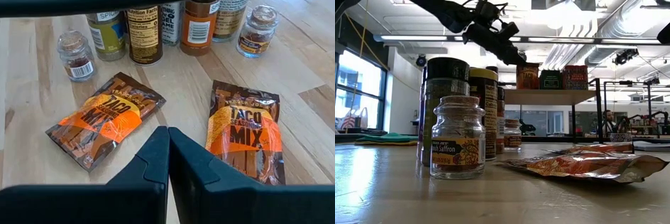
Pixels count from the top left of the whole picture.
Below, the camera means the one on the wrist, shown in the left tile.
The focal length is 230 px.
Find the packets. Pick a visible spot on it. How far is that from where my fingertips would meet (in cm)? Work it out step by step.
Where the fingertips would meet: pixel (168, 136), depth ≈ 10.9 cm
Packets: pixel (104, 121), depth ≈ 25.3 cm
Forward = object depth - fingertip depth = 25.3 - 10.9 = 14.4 cm
Right of the fingertips ≈ -5.6 cm
Down from the fingertips ≈ 0.9 cm
Distance = √(forward² + right² + down²) = √(14.4² + (-5.6)² + 0.9²) = 15.5 cm
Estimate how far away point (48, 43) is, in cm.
36.8
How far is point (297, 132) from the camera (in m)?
0.251
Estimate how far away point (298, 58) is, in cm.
31.8
